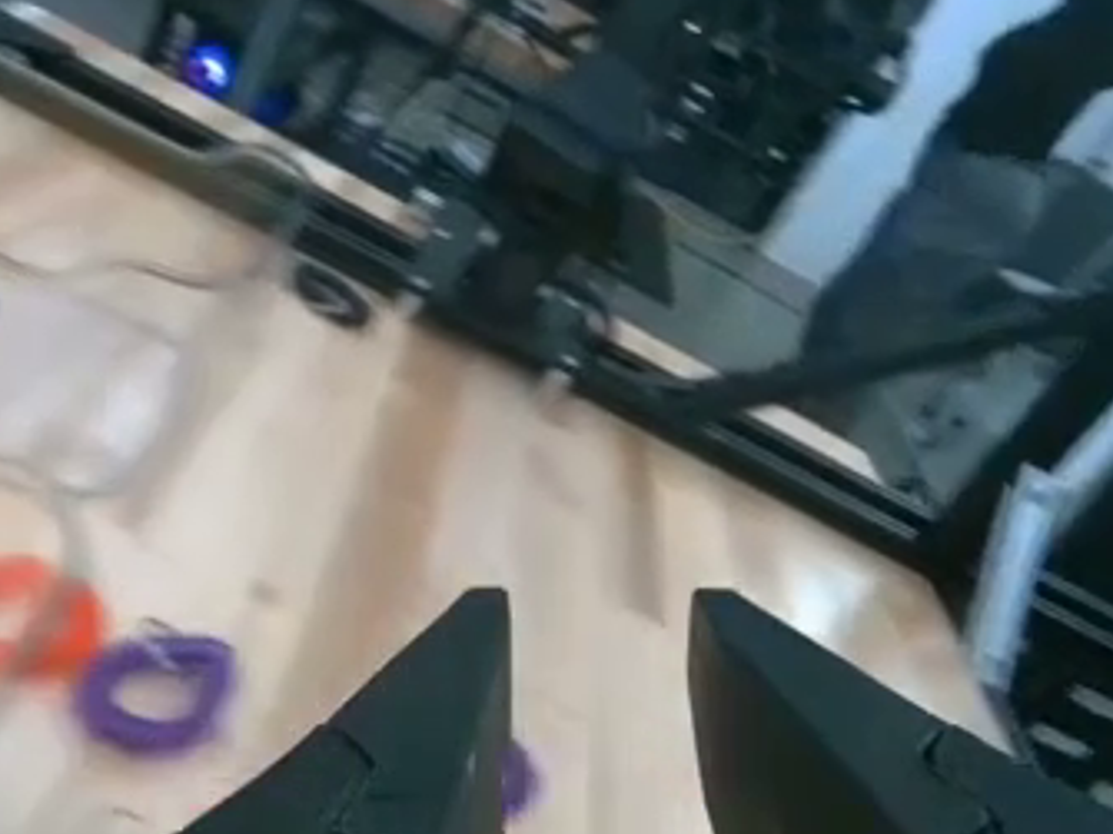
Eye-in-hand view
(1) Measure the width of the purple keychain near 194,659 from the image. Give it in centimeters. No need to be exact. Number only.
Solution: 4
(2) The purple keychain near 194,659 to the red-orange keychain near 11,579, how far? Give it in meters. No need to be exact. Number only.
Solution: 0.06
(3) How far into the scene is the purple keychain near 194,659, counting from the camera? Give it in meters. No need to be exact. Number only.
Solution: 0.36
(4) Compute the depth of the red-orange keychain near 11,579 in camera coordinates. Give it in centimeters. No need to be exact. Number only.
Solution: 35
